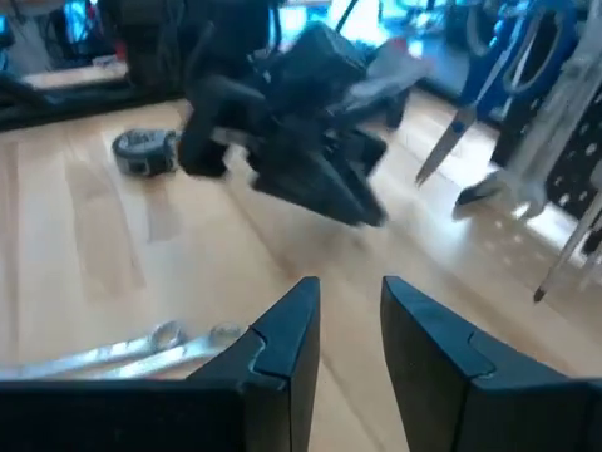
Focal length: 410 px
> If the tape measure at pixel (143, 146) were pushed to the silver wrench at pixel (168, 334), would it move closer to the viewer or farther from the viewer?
Closer
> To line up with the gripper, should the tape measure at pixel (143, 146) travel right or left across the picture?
Right
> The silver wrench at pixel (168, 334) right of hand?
No
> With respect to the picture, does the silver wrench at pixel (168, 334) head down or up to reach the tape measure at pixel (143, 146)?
Up
